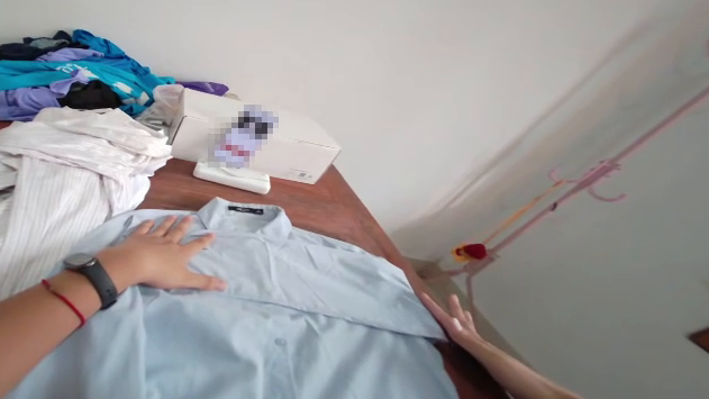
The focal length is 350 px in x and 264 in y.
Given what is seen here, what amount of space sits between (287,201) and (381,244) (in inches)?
7.48

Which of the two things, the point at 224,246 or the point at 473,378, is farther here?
the point at 473,378

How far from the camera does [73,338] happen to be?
0.27 meters

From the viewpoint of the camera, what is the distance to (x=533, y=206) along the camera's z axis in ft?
5.28

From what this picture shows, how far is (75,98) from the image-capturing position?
51.5cm

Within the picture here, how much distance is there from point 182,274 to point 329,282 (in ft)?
0.74

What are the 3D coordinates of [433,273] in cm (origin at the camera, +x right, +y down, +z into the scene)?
(34.6, 46.0, 216.3)

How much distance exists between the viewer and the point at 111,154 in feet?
1.33

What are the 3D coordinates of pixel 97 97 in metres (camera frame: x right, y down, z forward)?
(-0.503, -0.263, 0.560)

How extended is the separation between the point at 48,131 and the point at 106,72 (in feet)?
1.28

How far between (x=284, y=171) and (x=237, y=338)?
44.4 cm

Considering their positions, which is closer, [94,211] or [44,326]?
[44,326]

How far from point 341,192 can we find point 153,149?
18.40 inches

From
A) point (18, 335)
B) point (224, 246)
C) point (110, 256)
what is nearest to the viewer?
point (18, 335)

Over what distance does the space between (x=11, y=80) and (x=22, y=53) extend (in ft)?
0.58

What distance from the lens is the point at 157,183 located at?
53.8cm

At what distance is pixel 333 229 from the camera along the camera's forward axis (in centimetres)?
69.1

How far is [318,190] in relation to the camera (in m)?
0.80

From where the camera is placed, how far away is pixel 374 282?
0.59m

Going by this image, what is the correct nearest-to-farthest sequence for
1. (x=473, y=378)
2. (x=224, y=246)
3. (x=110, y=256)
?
(x=110, y=256) < (x=224, y=246) < (x=473, y=378)

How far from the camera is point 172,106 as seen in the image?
67.3 centimetres

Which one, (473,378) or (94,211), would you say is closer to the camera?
(94,211)

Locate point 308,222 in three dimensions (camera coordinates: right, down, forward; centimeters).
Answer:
(-8.0, 5.6, 66.9)
